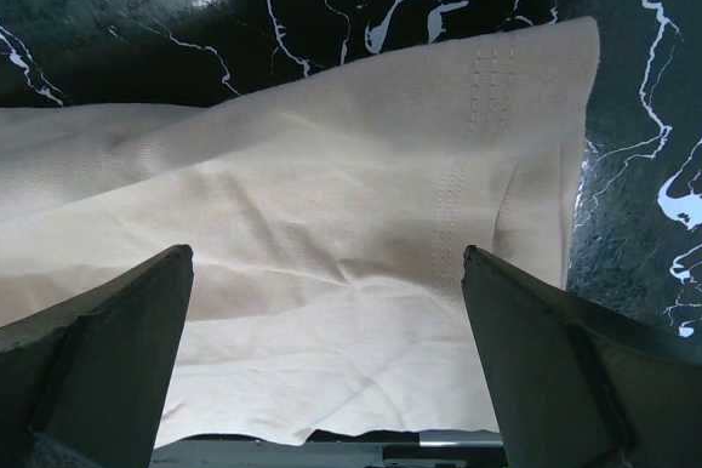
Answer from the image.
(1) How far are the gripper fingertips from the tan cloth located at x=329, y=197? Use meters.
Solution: 0.024 m
